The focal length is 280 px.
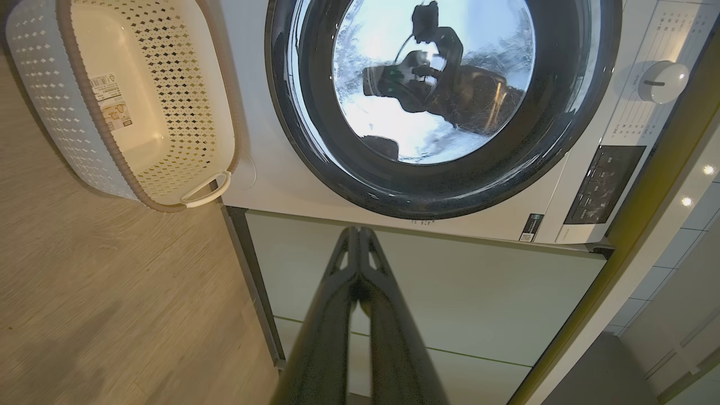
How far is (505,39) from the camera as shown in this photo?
1.274ft

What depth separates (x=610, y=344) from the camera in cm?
103.2

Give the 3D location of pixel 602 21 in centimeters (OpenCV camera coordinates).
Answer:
(29.9, -21.4, 32.4)

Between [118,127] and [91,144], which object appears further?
[118,127]

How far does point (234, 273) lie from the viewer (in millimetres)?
787

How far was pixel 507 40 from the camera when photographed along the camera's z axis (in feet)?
1.27

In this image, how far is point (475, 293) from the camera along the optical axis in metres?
0.63

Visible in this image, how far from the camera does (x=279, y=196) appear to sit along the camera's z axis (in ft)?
1.98

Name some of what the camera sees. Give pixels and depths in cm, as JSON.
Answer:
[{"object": "basket", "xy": [152, 112], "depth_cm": 47.5}]

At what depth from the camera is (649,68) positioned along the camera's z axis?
14.15 inches

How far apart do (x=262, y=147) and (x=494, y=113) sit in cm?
42.3

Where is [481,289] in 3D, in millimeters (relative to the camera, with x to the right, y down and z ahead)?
(274, 215, 618)

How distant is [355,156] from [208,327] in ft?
1.93

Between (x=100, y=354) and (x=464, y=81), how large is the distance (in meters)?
0.73

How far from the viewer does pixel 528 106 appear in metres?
0.42

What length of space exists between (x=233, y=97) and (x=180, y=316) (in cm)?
48.3

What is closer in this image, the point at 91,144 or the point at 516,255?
the point at 91,144

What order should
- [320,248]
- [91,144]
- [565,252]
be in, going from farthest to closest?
[320,248]
[565,252]
[91,144]
